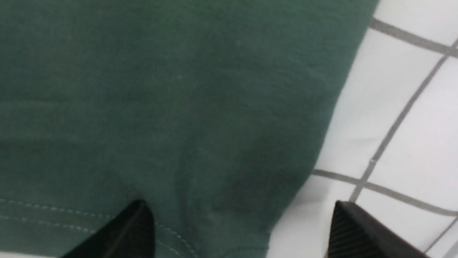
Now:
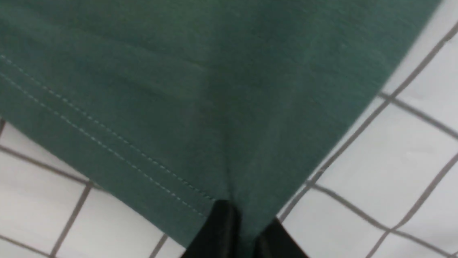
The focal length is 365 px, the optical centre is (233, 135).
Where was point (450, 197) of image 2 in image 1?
hidden
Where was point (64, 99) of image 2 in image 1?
out of view
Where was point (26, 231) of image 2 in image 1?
out of view
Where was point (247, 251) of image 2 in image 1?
on the gripper
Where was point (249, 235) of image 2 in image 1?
on the gripper
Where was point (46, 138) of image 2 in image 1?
out of view
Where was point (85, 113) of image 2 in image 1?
out of view
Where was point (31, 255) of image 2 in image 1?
out of view
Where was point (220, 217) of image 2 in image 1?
on the gripper
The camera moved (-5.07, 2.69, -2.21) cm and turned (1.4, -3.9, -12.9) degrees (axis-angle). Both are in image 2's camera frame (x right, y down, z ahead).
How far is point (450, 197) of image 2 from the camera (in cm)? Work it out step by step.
Match in image 1: hidden, so can't triangulate
Estimated depth ~ 16.7 cm
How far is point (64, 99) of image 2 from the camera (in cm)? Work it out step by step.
Match in image 1: out of view, so can't triangulate
Estimated depth ~ 13.1 cm
